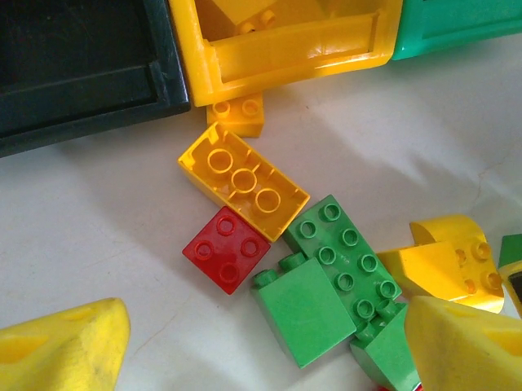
**Which way do you shift the gripper sideways to widen the gap between it and the small brick @ (238, 112)?**
Right

**Considering the location of the curved brick @ (444, 262), what displacement along the camera's left/right, up/down and forward/back would the long studded brick @ (351, 261) need to reach it?**
5 cm right, 0 cm down, 0 cm back

**The sloped brick @ (388, 350) stays put; if you carried the small brick @ (238, 112) there, would you move it right or left across the image?**
Right

**If the robot picked up the sloped brick @ (388, 350), which horizontal direction would it need to carry it to reach the upturned brick @ (245, 182)?**
Left

**Taking the sloped brick @ (388, 350) as the starting point, is the long studded brick @ (351, 261) up or down in the frame?**
Up

**In the image, is the long studded brick @ (351, 261) up or down from the upturned brick @ (245, 182)?**
Down

